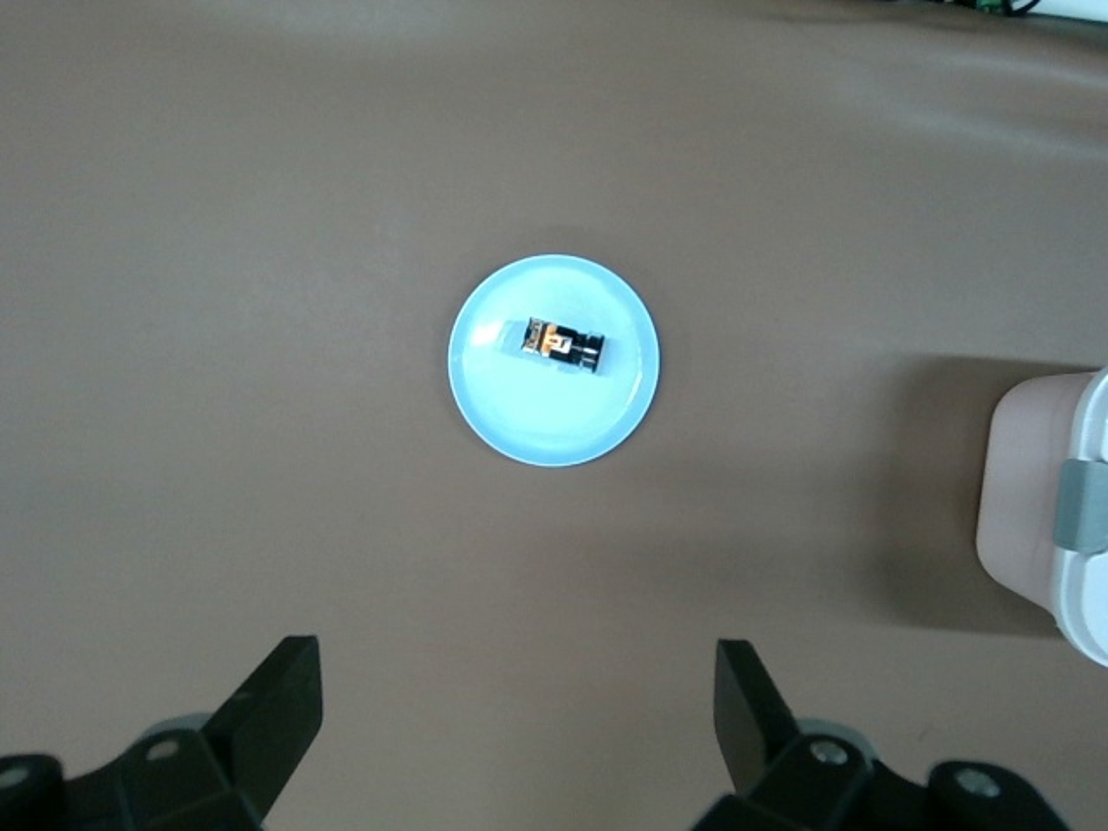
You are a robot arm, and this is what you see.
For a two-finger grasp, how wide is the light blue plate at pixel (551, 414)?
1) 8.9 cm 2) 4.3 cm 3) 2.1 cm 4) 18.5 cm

4

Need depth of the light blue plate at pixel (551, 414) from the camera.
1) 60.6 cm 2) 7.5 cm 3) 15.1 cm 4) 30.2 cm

1

